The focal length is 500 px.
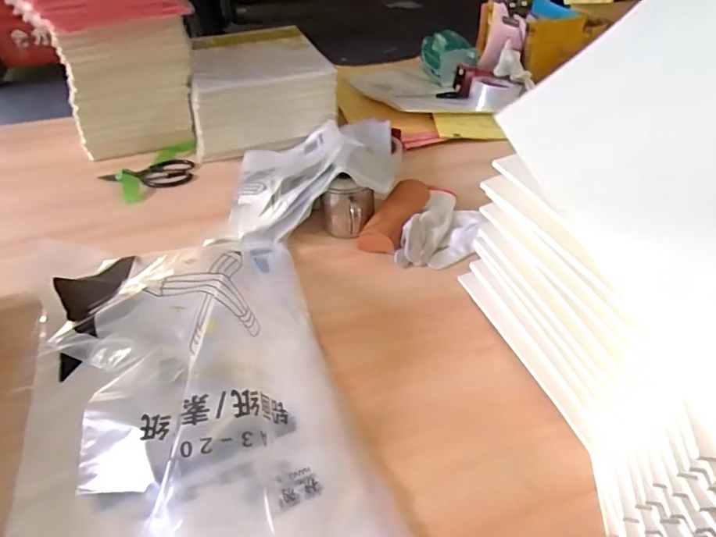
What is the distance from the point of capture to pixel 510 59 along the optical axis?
1076mm

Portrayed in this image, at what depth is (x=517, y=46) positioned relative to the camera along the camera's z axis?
1.135m

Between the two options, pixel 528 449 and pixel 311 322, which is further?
pixel 311 322

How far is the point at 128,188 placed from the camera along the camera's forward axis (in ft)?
2.852

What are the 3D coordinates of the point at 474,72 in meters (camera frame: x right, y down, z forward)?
(0.258, -0.436, 1.114)

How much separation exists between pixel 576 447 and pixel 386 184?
421 mm

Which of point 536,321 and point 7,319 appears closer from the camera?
point 536,321

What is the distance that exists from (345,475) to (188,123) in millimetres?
773

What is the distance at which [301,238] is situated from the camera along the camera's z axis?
777 millimetres

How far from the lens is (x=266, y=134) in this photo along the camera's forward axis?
97.6 cm

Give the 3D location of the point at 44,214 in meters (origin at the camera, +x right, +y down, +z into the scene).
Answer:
(-0.581, -0.101, 0.928)

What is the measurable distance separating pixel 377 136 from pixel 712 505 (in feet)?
2.352

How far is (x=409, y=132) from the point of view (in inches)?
38.94

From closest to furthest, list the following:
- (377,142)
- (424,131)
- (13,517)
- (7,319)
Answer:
1. (13,517)
2. (7,319)
3. (377,142)
4. (424,131)

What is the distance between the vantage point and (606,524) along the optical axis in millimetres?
445

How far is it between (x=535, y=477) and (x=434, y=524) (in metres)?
0.110

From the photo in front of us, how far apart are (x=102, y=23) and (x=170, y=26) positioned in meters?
0.108

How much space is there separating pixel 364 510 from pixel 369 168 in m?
0.479

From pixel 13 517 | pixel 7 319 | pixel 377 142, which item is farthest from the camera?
pixel 377 142

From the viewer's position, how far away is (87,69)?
88.9cm

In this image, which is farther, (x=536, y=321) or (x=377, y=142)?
(x=377, y=142)

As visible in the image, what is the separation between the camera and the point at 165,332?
20.64 inches

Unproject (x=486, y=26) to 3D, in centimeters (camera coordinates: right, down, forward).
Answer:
(32.3, -60.9, 125.7)
